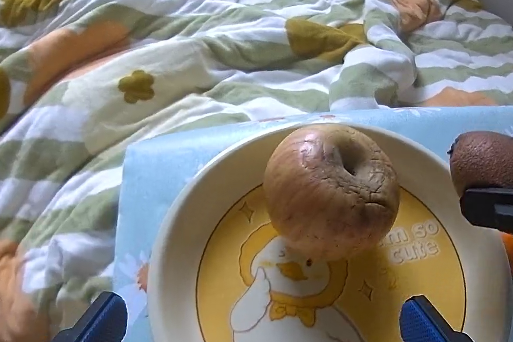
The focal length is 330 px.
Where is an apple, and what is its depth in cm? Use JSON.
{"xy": [332, 193], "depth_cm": 13.8}
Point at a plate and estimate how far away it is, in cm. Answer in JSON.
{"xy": [183, 302], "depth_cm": 16.4}
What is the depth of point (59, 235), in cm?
38.5
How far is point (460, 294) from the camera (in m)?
0.168
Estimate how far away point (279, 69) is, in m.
0.583
